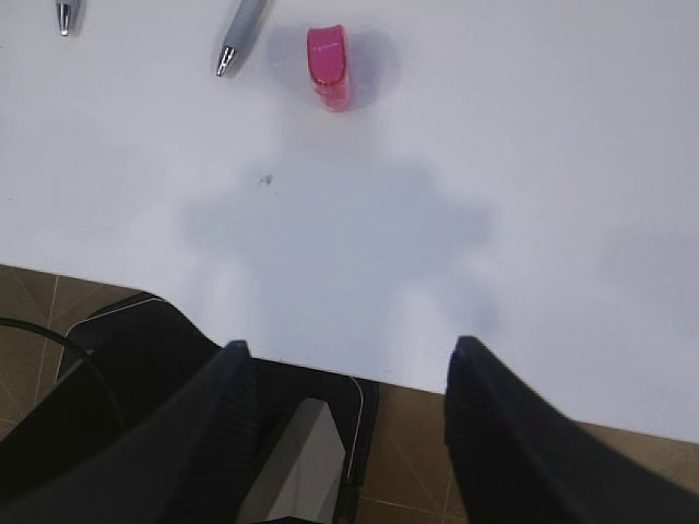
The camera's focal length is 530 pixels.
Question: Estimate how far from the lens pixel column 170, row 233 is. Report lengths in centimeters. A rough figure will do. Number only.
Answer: 30

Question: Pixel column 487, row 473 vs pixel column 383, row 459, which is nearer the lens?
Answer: pixel column 487, row 473

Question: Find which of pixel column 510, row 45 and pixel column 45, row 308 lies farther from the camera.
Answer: pixel column 45, row 308

